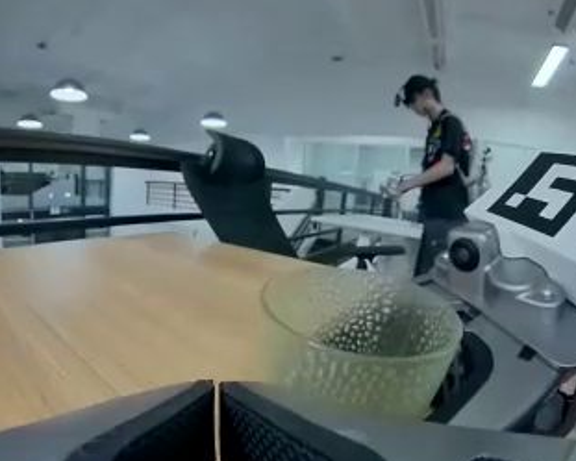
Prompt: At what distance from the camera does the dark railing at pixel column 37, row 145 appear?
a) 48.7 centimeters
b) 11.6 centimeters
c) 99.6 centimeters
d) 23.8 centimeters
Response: a)

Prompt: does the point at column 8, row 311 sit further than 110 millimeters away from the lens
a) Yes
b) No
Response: a)

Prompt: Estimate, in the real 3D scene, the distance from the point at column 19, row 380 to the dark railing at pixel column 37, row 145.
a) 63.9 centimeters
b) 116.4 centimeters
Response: a)

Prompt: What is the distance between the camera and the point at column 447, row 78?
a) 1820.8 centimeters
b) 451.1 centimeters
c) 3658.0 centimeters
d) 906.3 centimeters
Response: b)

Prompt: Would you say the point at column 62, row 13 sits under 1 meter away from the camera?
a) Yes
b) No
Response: b)

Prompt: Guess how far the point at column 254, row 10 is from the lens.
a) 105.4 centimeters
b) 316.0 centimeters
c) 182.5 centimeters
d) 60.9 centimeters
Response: b)

